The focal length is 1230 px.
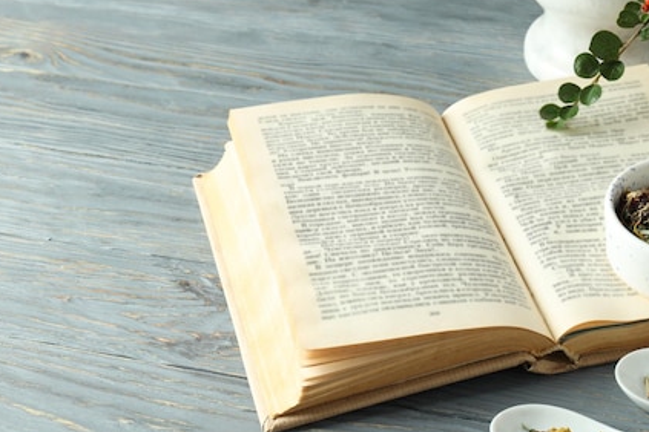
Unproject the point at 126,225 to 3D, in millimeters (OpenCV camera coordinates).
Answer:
(-163, 8, 1020)

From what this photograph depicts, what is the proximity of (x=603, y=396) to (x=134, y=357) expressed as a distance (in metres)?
0.33

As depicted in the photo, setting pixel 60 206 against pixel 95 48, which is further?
pixel 95 48

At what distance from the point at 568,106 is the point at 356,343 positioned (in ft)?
1.08

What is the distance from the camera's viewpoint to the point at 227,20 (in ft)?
4.31

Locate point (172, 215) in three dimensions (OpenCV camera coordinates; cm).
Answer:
(-13, 0, 103)

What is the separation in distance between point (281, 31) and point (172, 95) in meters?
0.16

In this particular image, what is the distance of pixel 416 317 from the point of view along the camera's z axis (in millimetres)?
831

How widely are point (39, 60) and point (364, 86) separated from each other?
1.09ft

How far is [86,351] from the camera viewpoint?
90 cm

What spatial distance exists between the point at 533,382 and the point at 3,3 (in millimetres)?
771

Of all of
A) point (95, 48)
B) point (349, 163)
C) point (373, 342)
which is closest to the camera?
point (373, 342)

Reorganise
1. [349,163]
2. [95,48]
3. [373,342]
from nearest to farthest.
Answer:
[373,342] → [349,163] → [95,48]

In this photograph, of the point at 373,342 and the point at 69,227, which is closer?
the point at 373,342

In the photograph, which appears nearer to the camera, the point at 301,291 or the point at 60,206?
the point at 301,291

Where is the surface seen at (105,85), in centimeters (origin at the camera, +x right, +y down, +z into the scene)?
(-22, -13, 121)

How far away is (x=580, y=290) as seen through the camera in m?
0.88

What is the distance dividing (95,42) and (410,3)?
342 mm

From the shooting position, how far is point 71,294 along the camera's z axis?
3.11 ft

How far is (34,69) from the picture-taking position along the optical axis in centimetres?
123

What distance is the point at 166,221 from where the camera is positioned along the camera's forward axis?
102cm

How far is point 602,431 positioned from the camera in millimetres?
809

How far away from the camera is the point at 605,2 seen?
3.55 ft
